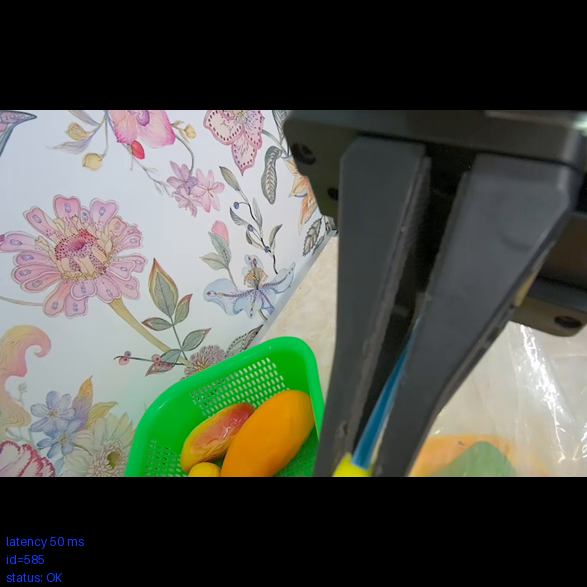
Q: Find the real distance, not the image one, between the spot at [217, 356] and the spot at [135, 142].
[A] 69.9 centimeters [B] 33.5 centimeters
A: [B] 33.5 centimeters
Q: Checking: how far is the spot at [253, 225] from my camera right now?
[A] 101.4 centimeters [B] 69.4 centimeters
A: [B] 69.4 centimeters
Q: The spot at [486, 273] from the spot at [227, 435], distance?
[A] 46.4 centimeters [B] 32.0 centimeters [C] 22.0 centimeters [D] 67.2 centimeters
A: [A] 46.4 centimeters
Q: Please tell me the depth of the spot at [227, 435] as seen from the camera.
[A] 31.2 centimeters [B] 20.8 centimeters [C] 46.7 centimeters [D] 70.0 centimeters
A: [C] 46.7 centimeters
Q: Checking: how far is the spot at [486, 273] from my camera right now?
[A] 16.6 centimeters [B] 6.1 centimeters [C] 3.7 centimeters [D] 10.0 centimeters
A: [B] 6.1 centimeters
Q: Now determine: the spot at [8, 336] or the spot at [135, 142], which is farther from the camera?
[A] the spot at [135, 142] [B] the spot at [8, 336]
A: [A] the spot at [135, 142]
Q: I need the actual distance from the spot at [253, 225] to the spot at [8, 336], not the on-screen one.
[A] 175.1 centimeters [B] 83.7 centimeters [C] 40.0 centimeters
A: [C] 40.0 centimeters
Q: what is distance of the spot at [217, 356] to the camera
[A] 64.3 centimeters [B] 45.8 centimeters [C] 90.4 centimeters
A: [A] 64.3 centimeters
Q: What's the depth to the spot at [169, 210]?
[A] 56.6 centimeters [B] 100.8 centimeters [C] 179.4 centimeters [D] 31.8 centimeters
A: [A] 56.6 centimeters
